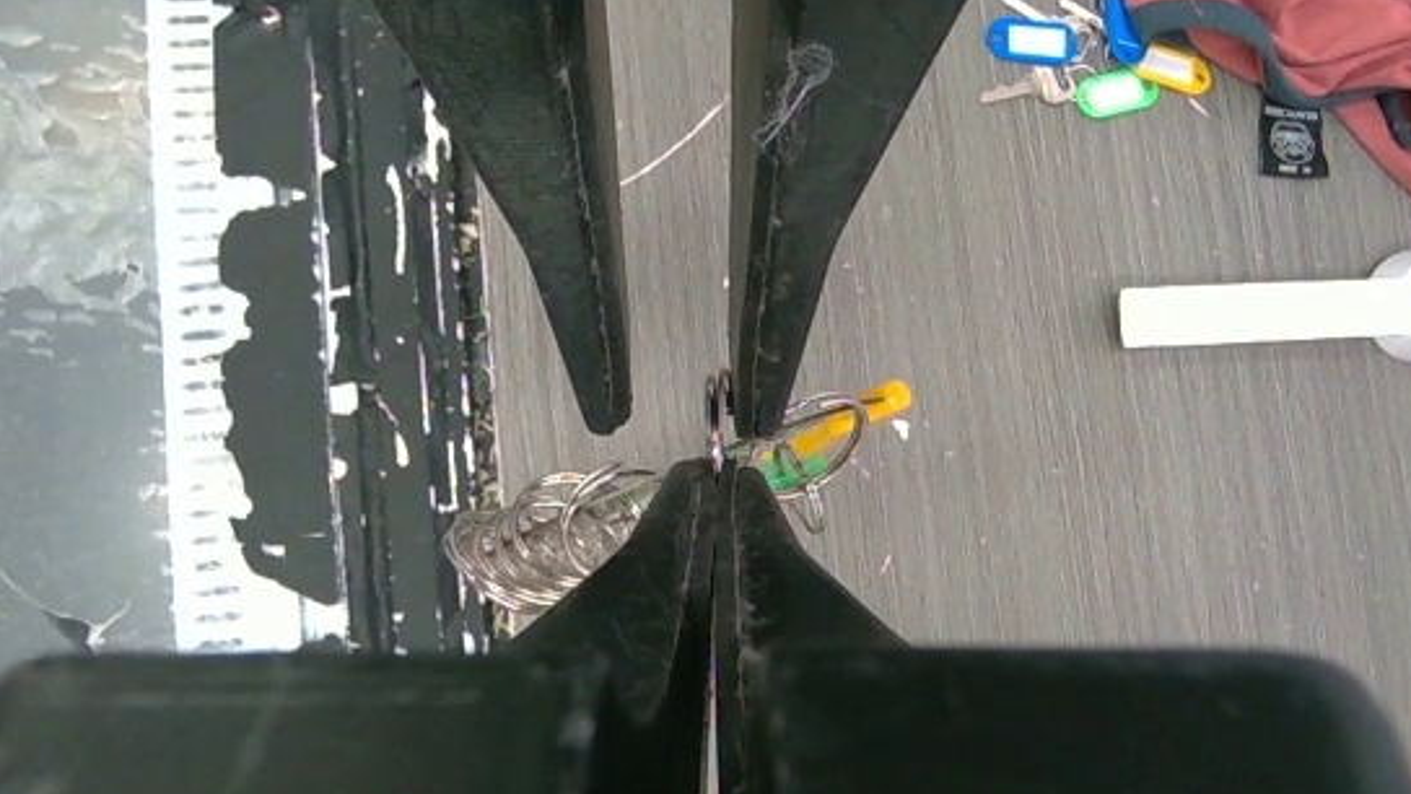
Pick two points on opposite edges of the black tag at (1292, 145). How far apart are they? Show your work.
True size ≈ 3.9 cm
Endpoints: (1292, 107), (1292, 177)
Apparent size = 177 - 107 = 70 px
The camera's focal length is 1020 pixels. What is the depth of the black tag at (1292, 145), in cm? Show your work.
Distance = focal length × true size / apparent size = 1020 × 3.9 / 70 = 56.8 cm
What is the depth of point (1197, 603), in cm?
50.9
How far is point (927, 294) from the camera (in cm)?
50.1
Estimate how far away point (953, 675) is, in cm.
3.4
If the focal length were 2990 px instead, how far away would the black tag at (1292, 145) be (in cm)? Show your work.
Distance = focal length × true size / apparent size = 2990 × 3.9 / 70 = 166.6 cm
